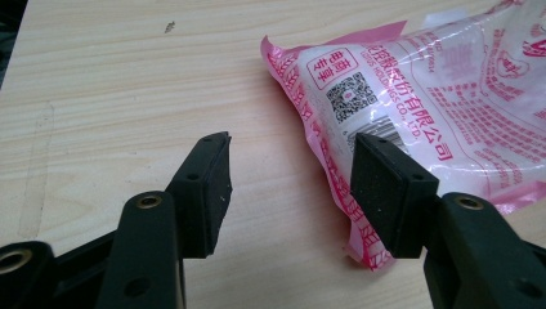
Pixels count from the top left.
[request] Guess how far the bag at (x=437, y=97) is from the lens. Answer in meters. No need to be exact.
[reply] Around 0.13 meters.
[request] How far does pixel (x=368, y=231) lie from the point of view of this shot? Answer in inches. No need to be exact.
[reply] It's roughly 4 inches from the lens.
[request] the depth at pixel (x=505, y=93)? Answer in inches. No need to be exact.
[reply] I'd say 6 inches.
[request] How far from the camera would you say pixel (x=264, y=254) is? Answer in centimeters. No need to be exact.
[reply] Estimated at 13 centimeters.
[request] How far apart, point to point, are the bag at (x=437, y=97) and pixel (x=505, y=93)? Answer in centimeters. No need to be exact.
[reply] Best guess: 4 centimeters.
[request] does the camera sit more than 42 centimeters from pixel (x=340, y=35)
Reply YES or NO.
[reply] NO
